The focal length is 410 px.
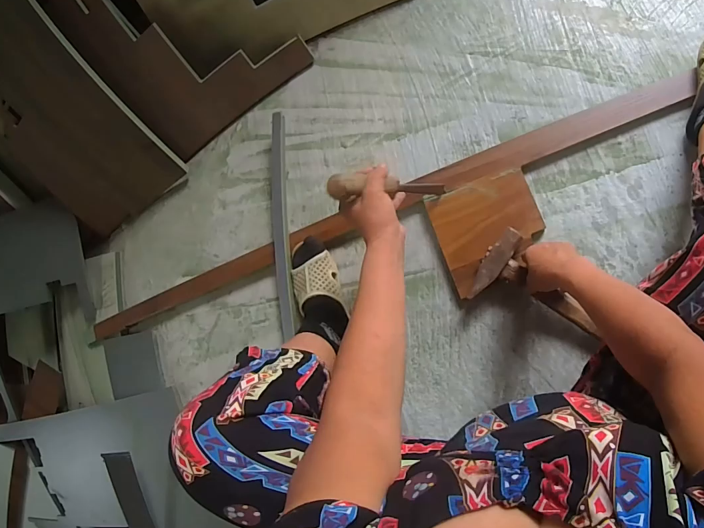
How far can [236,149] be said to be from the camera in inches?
33.68

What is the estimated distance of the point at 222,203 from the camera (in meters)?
0.857

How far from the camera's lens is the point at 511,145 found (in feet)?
2.066

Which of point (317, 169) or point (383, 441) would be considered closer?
point (383, 441)

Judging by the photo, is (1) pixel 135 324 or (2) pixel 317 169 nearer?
(2) pixel 317 169

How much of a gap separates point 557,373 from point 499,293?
166mm

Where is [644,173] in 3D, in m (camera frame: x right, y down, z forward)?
(0.486, -0.142, 0.548)

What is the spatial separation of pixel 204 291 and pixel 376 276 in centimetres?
53.9

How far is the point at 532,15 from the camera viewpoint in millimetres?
637

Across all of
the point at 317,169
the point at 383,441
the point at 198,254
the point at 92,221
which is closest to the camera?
the point at 383,441

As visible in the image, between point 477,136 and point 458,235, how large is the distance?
182 mm

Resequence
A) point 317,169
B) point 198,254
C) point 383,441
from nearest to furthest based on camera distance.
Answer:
point 383,441, point 317,169, point 198,254

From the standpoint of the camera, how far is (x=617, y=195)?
0.563 metres

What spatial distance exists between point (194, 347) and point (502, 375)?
63.9 centimetres

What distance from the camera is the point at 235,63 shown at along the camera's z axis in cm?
77.6

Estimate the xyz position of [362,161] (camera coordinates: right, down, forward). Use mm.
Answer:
(17, -187, 734)

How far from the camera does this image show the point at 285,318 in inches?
28.78

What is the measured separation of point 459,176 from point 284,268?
1.132ft

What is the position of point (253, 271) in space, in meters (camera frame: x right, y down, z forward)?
(-0.199, 0.019, 0.811)

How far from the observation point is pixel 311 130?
78.7 cm

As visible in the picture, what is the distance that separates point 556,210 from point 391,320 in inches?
14.10

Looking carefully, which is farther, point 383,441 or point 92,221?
point 92,221

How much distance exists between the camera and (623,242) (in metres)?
0.556
